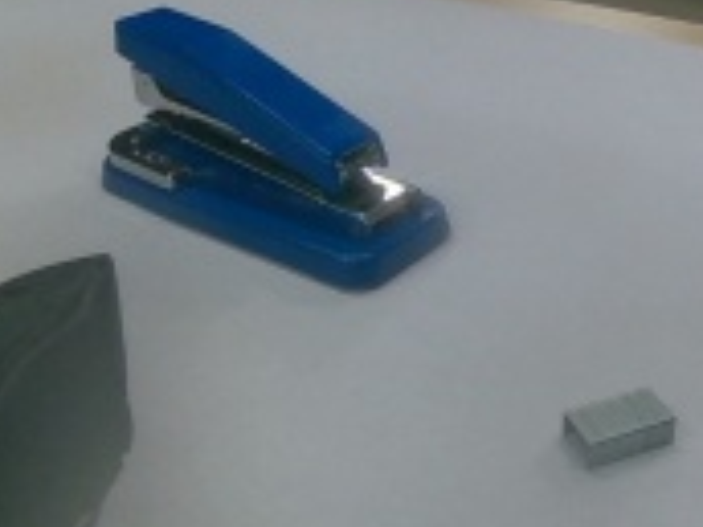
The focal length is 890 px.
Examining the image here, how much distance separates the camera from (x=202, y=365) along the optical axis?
247 mm

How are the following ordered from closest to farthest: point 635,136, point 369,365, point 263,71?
point 369,365
point 263,71
point 635,136

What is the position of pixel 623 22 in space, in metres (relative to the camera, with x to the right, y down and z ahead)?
(0.172, -0.153, 0.542)

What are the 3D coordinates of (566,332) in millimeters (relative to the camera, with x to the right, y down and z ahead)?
(61, 19, 246)

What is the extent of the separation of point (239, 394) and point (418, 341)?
0.168 feet

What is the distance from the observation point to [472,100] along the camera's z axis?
0.39 metres

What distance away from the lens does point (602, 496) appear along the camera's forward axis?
0.20 metres

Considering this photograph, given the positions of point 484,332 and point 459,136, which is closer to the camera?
point 484,332

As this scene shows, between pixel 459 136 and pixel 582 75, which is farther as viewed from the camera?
pixel 582 75

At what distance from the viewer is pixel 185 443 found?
222mm

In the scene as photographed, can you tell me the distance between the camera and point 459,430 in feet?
0.71

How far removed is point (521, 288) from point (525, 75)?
17.8 centimetres

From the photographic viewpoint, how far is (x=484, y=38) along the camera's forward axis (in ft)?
1.50

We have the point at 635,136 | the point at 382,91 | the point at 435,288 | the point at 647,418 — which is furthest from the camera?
the point at 382,91

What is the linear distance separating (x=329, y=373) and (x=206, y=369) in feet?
0.11

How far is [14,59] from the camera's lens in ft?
1.53

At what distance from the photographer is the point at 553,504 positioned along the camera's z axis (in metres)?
0.20

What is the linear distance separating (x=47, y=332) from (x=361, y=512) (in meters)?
0.13

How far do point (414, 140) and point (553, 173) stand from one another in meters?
0.06

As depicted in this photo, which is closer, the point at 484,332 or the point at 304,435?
the point at 304,435

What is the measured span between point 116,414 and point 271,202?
0.21 meters

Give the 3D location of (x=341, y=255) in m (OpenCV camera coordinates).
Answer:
(-0.002, -0.003, 0.270)

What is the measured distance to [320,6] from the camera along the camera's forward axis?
1.703 ft
